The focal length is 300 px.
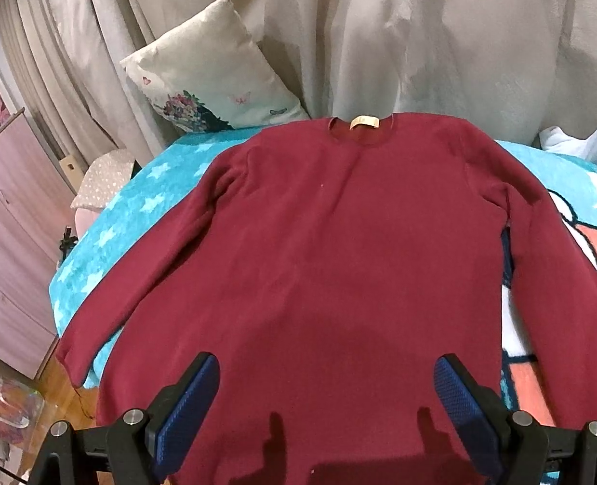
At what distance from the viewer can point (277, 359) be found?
0.691 ft

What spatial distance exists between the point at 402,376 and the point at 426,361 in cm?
2.1

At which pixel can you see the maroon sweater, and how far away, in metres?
(356, 268), 0.248 metres

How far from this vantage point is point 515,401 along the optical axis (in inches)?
5.63

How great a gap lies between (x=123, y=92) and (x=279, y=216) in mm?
729

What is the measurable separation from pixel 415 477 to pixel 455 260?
6.89 inches

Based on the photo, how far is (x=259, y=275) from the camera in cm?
27.2

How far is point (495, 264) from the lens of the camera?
0.697 ft

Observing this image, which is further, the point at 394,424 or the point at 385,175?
the point at 385,175

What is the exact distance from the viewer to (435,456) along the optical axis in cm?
13.6

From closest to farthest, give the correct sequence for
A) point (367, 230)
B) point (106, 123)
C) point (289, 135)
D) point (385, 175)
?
1. point (367, 230)
2. point (385, 175)
3. point (289, 135)
4. point (106, 123)

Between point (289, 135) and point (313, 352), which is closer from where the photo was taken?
point (313, 352)

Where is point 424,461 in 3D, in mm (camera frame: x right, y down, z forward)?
(76, 136, 135)

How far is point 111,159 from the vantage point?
3.614ft

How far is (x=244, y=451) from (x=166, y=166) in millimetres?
548

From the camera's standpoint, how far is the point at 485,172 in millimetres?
282

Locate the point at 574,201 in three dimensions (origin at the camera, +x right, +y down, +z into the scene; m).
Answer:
(0.325, -0.061, 0.238)

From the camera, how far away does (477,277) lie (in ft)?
0.691
